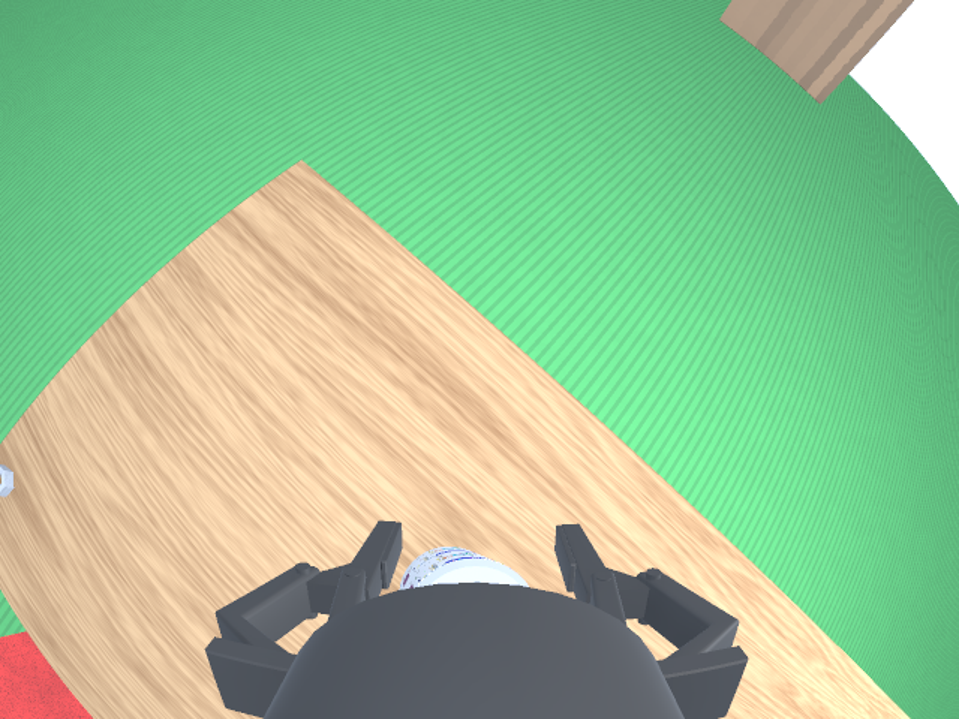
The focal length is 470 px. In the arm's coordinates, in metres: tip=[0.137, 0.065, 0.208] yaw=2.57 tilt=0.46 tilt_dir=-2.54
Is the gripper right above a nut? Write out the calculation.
Nut: at (6, 481)
Going straight down, the gripper lands at: (431, 526)
Error right in the image: about -0.391 m
Error up in the image: about -0.016 m (measured in the arm's xy plane; from this camera angle, the point appears above the landing spot)
Image right, in the arm's axes = (cos(yaw), sin(yaw)) = (cos(2.57), sin(2.57)) = (-0.841, 0.541)
Image up, in the arm's axes = (-sin(yaw), cos(yaw)) = (-0.541, -0.841)
Move = error right * image right + error up * image up = -0.391 * (-0.841, 0.541) + (-0.016) * (-0.541, -0.841) = (0.337, -0.198) m
New position = tip + move = (0.137, 0.065) + (0.337, -0.198) = (0.474, -0.133) m
Length of the move = sqrt(0.337^2 + (-0.198)^2) = 0.391 m
Lined up (within 0.02 m)? 0.391 >= 0.02, so no
